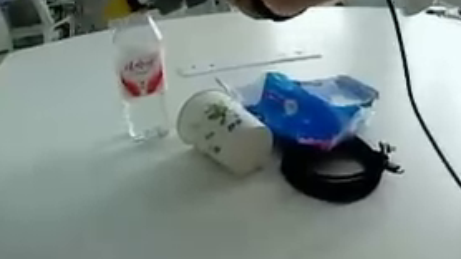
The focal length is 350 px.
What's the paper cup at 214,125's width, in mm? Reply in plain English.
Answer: Edge to edge, the paper cup at 214,125 spans 56 mm.
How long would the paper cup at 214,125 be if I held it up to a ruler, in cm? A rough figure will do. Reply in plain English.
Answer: The physical length of the paper cup at 214,125 comes to roughly 10 cm.
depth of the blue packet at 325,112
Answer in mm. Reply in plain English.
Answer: From the lens, the blue packet at 325,112 is about 370 mm away.
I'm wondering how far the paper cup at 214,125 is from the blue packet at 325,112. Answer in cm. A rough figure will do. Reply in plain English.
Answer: The real-world distance between the blue packet at 325,112 and the paper cup at 214,125 is approximately 13 cm.
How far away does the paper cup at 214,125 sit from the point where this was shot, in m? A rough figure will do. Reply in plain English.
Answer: The z-distance from the camera to the paper cup at 214,125 is 0.34 m.
